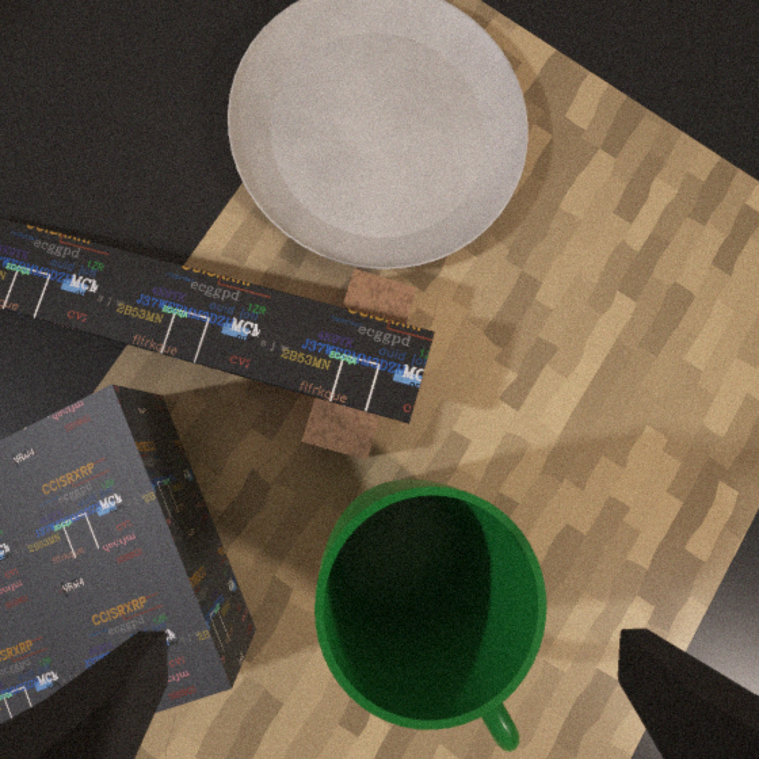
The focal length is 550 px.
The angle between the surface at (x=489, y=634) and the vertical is 2 deg.
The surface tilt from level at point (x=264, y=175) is 25 deg.
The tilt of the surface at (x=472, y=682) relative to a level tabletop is 89 deg.
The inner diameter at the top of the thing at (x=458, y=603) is 3.0 inches.
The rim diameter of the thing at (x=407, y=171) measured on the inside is 6.4 inches.
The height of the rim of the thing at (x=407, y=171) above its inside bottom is 0.4 inches.
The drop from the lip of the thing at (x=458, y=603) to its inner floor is 3.8 inches.
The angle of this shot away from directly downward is 7 deg.
